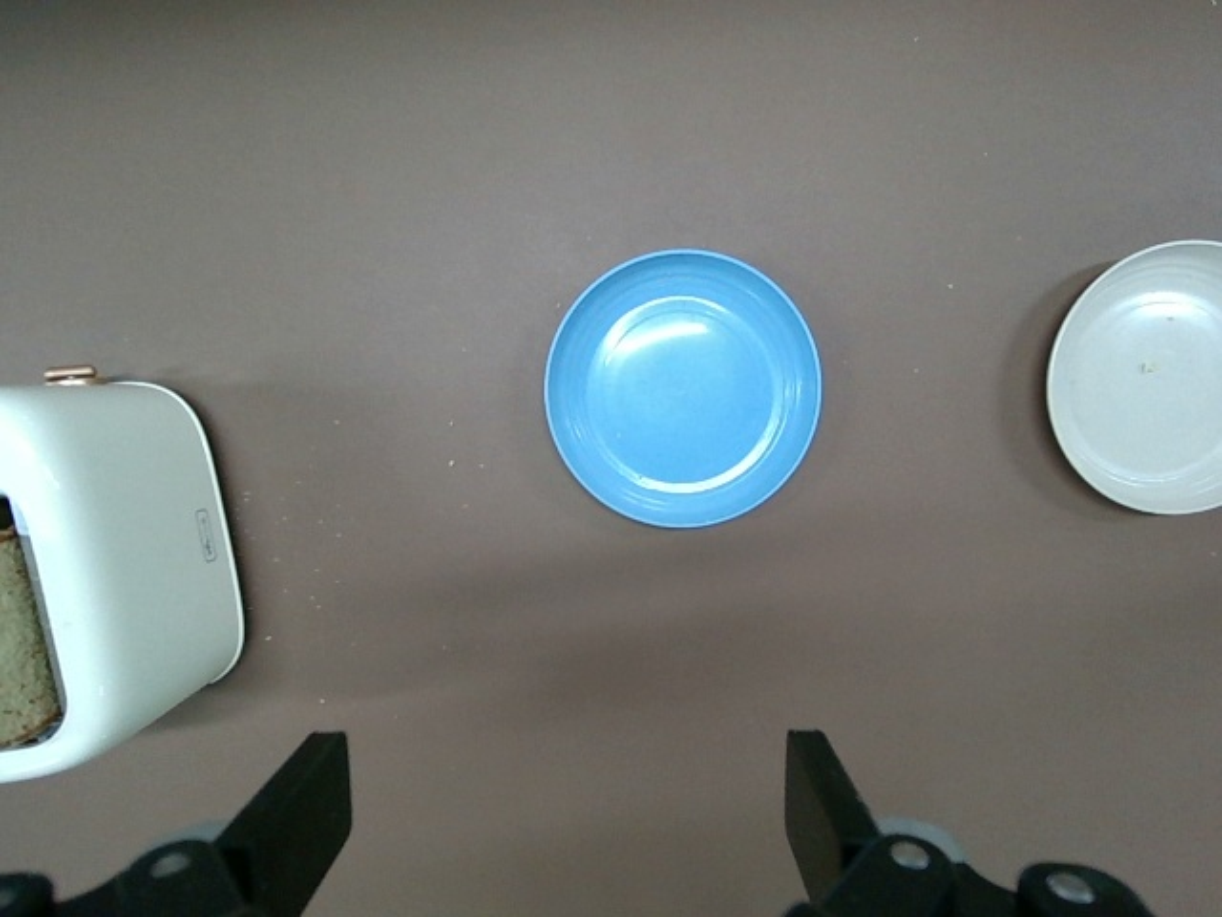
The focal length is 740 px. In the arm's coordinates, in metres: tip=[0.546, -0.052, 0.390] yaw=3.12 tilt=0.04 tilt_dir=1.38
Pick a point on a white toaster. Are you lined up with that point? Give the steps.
White toaster: at (107, 476)
Where the gripper would land: (607, 482)
Offset right in the picture ≈ -0.292 m
Offset up in the picture ≈ 0.027 m
Picture right, in the arm's axes = (cos(yaw), sin(yaw)) = (cos(3.12), sin(3.12)) = (-1.000, 0.022)
Picture up, in the arm's axes = (-sin(yaw), cos(yaw)) = (-0.022, -1.000)
Move = offset right * picture right + offset up * picture up = -0.292 * (-1.000, 0.022) + 0.027 * (-0.022, -1.000) = (0.291, -0.033) m
New position = tip + move = (0.546, -0.052) + (0.291, -0.033) = (0.837, -0.085) m
Length of the move = sqrt(0.291^2 + (-0.033)^2) = 0.293 m
Lined up (within 0.02 m)? 0.293 >= 0.02, so no
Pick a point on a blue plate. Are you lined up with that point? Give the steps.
Blue plate: at (684, 383)
Where the gripper would land: (607, 482)
Offset right in the picture ≈ 0.057 m
Offset up in the picture ≈ 0.072 m
Picture right, in the arm's axes = (cos(yaw), sin(yaw)) = (cos(3.12), sin(3.12)) = (-1.000, 0.022)
Picture up, in the arm's axes = (-sin(yaw), cos(yaw)) = (-0.022, -1.000)
Move = offset right * picture right + offset up * picture up = 0.057 * (-1.000, 0.022) + 0.072 * (-0.022, -1.000) = (-0.059, -0.071) m
New position = tip + move = (0.546, -0.052) + (-0.059, -0.071) = (0.487, -0.123) m
Length of the move = sqrt((-0.059)^2 + (-0.071)^2) = 0.092 m
Lined up (within 0.02 m)? 0.092 >= 0.02, so no
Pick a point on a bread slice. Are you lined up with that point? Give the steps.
Bread slice: at (27, 682)
Where the gripper would land: (607, 482)
Offset right in the picture ≈ -0.314 m
Offset up in the picture ≈ -0.080 m
Picture right, in the arm's axes = (cos(yaw), sin(yaw)) = (cos(3.12), sin(3.12)) = (-1.000, 0.022)
Picture up, in the arm's axes = (-sin(yaw), cos(yaw)) = (-0.022, -1.000)
Move = offset right * picture right + offset up * picture up = -0.314 * (-1.000, 0.022) + (-0.080) * (-0.022, -1.000) = (0.316, 0.073) m
New position = tip + move = (0.546, -0.052) + (0.316, 0.073) = (0.862, 0.021) m
Length of the move = sqrt(0.316^2 + 0.073^2) = 0.324 m
Lined up (within 0.02 m)? 0.324 >= 0.02, so no
